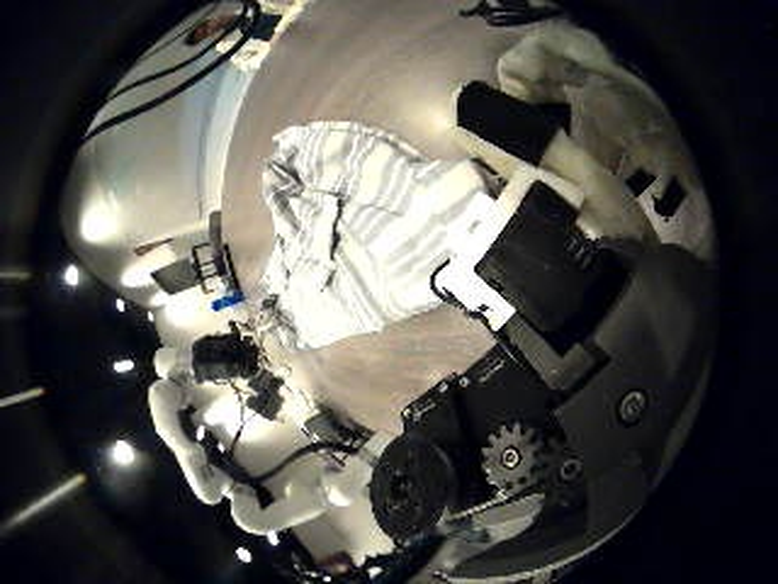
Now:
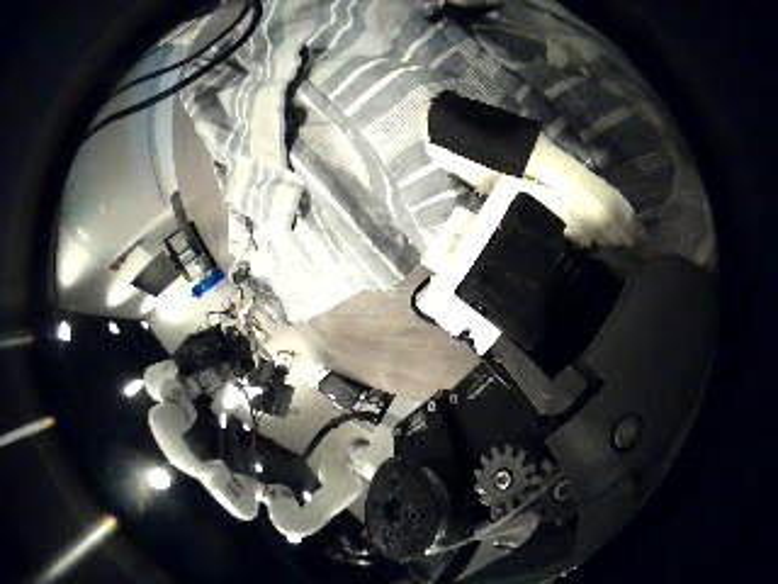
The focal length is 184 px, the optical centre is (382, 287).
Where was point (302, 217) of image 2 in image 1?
[330, 284]
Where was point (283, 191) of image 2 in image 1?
[323, 270]
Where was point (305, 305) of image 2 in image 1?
[317, 337]
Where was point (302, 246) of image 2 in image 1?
[326, 299]
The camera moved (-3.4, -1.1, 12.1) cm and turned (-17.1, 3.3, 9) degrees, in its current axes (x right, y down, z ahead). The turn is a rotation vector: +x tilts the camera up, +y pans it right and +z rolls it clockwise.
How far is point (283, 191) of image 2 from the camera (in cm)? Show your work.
In image 1: (323, 270)
Lens distortion: too large to triangulate
Depth ≈ 12.3 cm
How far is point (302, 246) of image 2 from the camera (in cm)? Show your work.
In image 1: (326, 299)
Lens distortion: small
Without the rotation = (326, 299) rotated by (17.1, -3.3, -9) degrees = (311, 253)
Disparity in x = 311 - 302 = 9 px, too small to triangulate
Depth ≈ 19.1 cm
